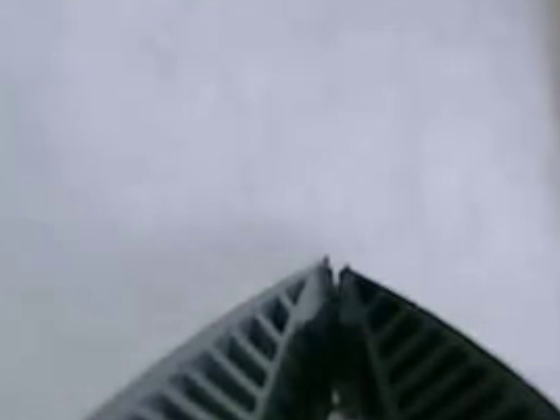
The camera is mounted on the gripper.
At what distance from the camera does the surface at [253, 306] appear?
About 116 mm
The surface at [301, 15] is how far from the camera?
About 145 mm
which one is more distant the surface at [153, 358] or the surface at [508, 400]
The surface at [153, 358]
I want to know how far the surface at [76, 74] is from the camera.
About 153 mm
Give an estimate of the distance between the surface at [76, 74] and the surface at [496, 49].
About 66 mm
